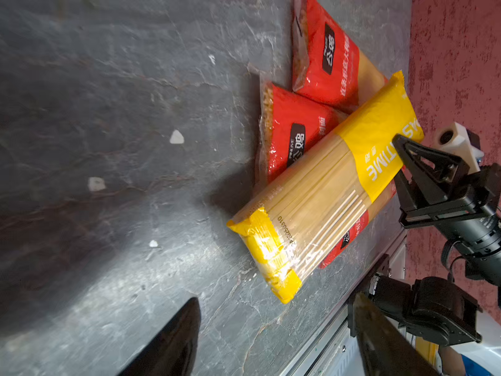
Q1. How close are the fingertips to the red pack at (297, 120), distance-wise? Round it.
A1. 14 cm

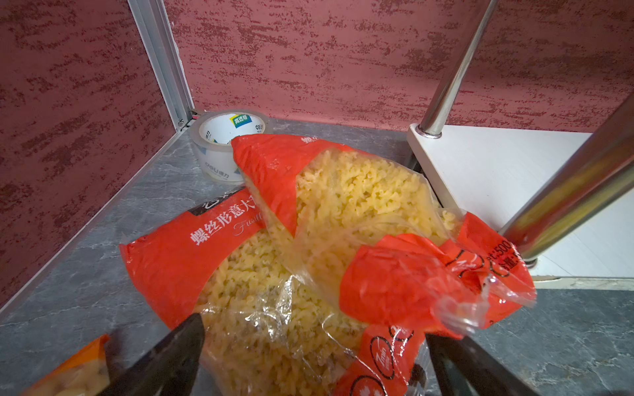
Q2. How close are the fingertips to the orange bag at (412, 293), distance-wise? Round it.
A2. 5 cm

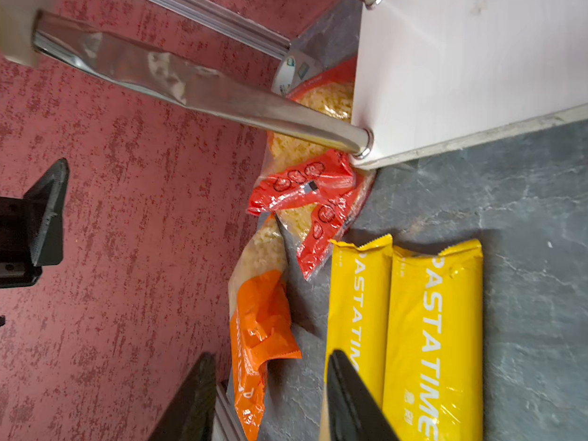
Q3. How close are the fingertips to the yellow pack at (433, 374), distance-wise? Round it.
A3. 21 cm

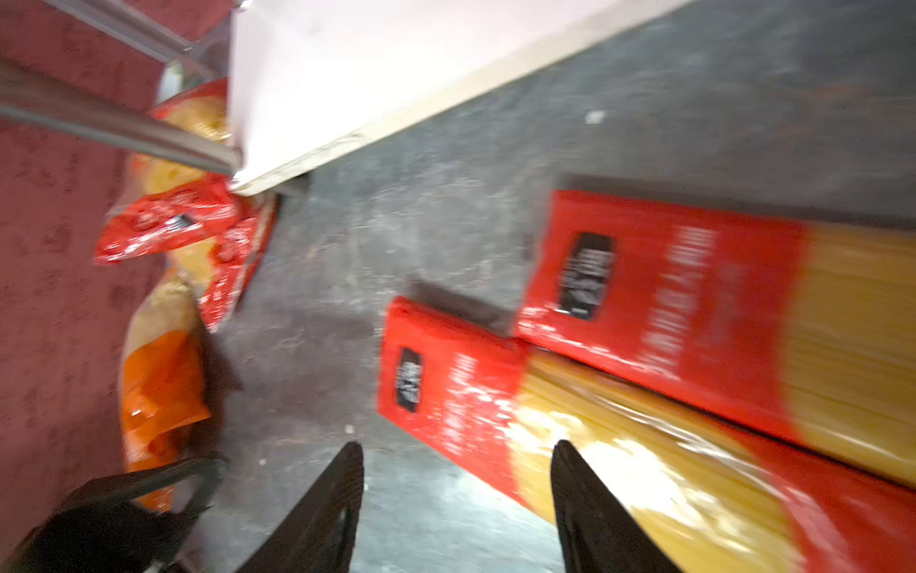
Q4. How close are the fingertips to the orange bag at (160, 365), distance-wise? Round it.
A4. 43 cm

